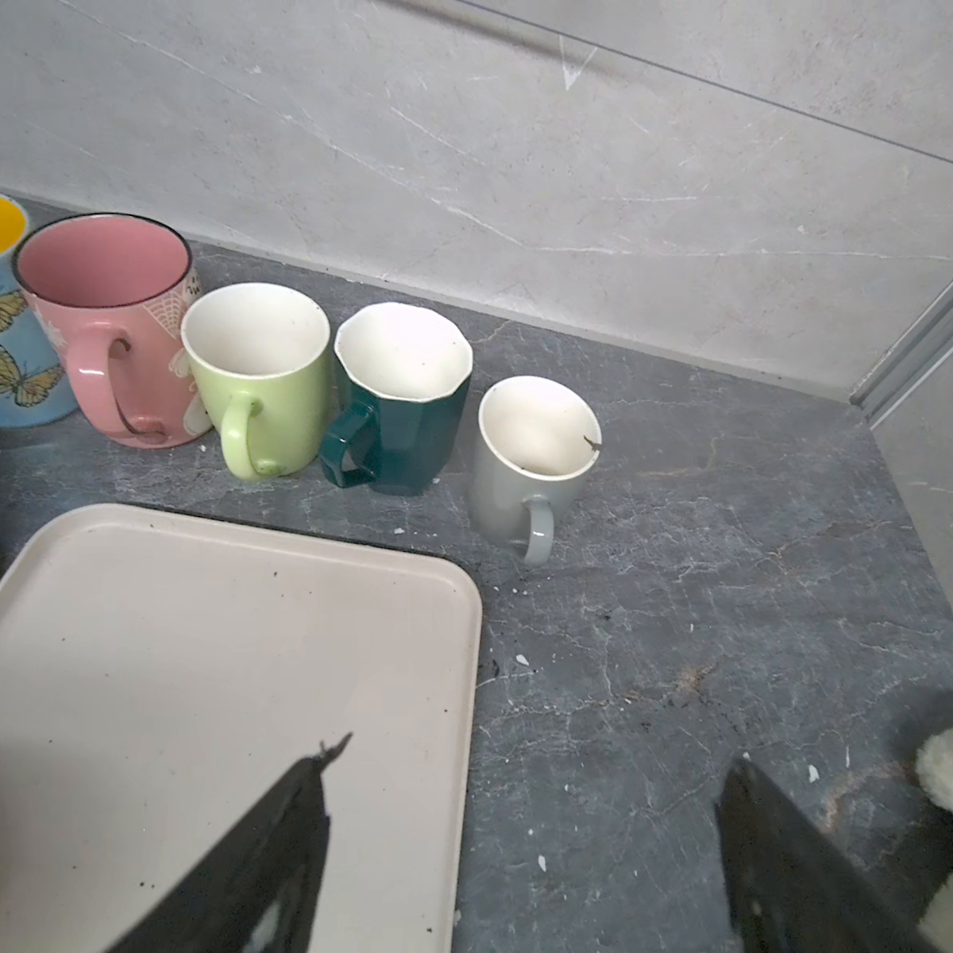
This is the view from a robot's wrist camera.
> Is the beige tray located at <171, 650> located at a straight-line distance greater than 600mm from the gripper's fingertips?
a: No
b: Yes
a
> Name the horizontal side of the gripper, as seen in the picture, where the mug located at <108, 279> is.
a: right
b: left
b
> On the screen, to get to the beige tray located at <171, 650>, which vertical direction does the mug need to take?
a: down
b: up
a
